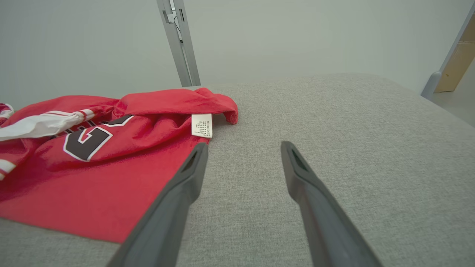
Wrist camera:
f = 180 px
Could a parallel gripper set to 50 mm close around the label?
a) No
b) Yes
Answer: b
